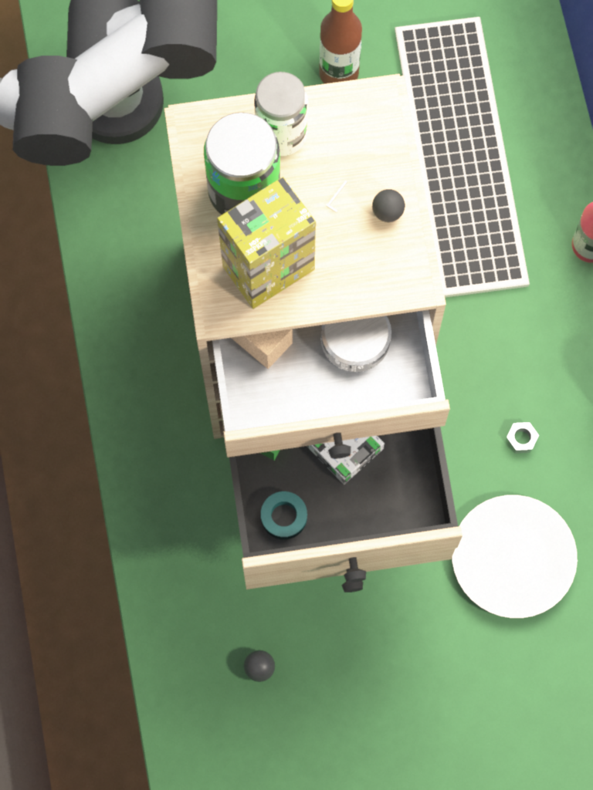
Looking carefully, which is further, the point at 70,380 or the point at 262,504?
the point at 70,380

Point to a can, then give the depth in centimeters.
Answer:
(357,342), 218.4 centimeters

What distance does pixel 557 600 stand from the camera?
247.9cm

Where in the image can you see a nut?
(527, 430)

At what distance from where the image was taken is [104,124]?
2666mm

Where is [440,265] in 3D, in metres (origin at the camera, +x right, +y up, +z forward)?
(0.209, 0.188, 2.626)

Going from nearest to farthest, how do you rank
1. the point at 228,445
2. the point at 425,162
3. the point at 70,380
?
the point at 228,445 < the point at 425,162 < the point at 70,380

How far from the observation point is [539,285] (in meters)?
2.632

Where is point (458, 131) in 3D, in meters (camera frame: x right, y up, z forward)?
(0.240, 0.391, 2.685)

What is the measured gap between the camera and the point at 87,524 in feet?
10.747

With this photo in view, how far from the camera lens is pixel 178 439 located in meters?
2.567

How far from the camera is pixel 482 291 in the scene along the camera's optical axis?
2622 millimetres

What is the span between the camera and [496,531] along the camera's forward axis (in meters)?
2.525

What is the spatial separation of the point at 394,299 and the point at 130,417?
574 millimetres

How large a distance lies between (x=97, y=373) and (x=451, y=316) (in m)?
0.516

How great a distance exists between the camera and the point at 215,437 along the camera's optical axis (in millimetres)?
2563

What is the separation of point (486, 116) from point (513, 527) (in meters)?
0.620

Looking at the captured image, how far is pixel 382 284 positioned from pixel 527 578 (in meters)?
0.568

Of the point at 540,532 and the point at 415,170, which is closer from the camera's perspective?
the point at 415,170
